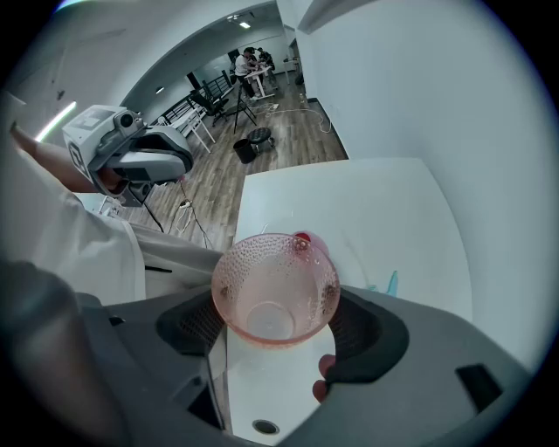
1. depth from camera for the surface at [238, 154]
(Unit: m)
1.63
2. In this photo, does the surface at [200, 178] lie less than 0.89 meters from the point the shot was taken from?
No
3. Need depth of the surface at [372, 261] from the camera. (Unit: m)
0.23
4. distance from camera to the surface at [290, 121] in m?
1.96
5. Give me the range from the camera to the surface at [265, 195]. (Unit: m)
0.37
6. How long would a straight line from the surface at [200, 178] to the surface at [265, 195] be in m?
2.06
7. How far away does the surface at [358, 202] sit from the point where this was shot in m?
0.29
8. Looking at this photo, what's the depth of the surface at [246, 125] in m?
2.32
